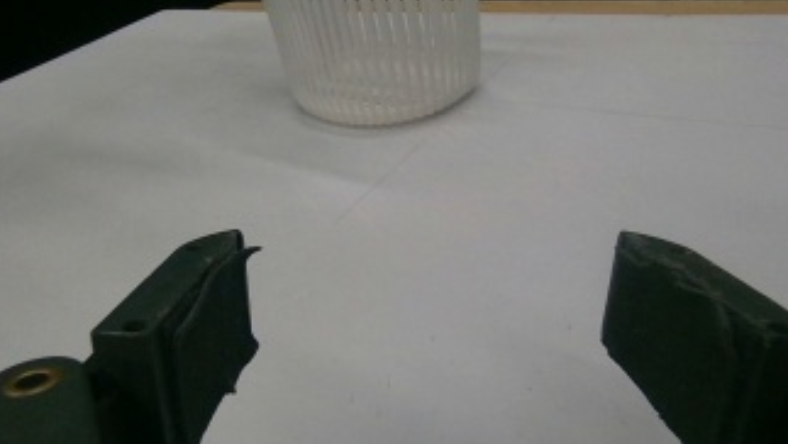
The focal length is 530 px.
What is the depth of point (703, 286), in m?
0.077
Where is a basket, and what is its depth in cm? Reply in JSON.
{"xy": [372, 15], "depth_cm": 27.1}
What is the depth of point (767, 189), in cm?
21.4
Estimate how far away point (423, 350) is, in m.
0.180
